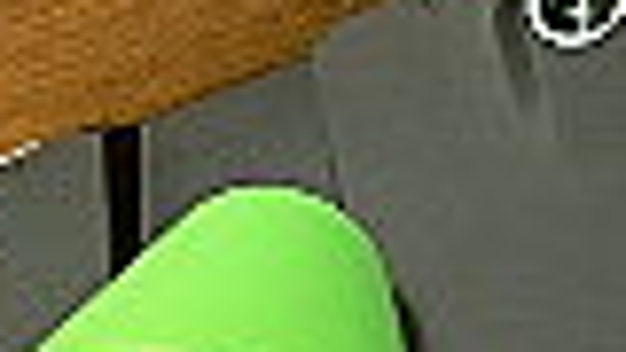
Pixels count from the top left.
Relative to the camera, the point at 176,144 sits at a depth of 59.9 centimetres.
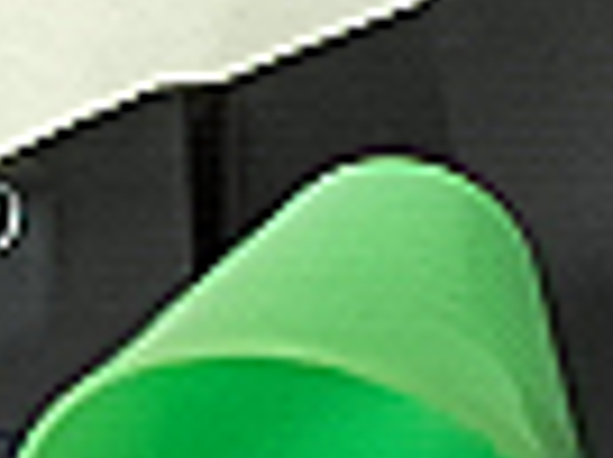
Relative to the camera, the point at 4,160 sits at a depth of 67.7 centimetres.
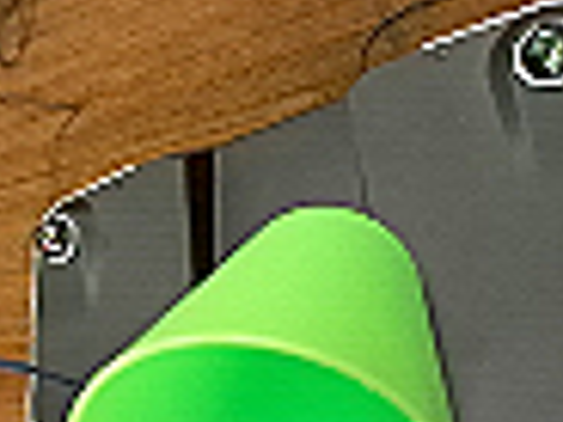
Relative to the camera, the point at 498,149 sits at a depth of 41.1 centimetres.
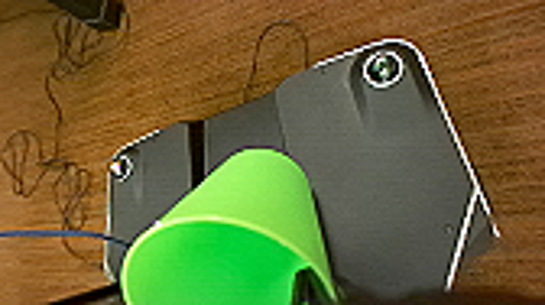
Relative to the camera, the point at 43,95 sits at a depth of 124.3 centimetres.
